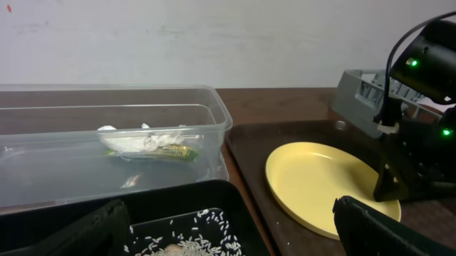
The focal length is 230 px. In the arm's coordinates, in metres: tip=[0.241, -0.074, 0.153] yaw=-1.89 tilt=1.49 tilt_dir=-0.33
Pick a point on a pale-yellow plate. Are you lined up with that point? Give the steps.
Pale-yellow plate: at (315, 174)
Spot straight below the gripper: below the image
Gap right in the image ≈ 0.160 m
Gap up in the image ≈ 0.212 m
Image right, in the arm's axes = (cos(yaw), sin(yaw)) = (cos(-1.89), sin(-1.89)) = (-0.314, -0.949)
Image up, in the arm's axes = (-sin(yaw), cos(yaw)) = (0.949, -0.314)
Move = gap right × image right + gap up × image up = 0.160 × (-0.314, -0.949) + 0.212 × (0.949, -0.314) = (0.151, -0.218) m
Target = tip + move = (0.241, -0.074) + (0.151, -0.218) = (0.392, -0.292) m
Distance to move = √(0.151² + (-0.218)²) = 0.265 m
Lined up (within 0.02 m)? 0.265 ≥ 0.02, so no
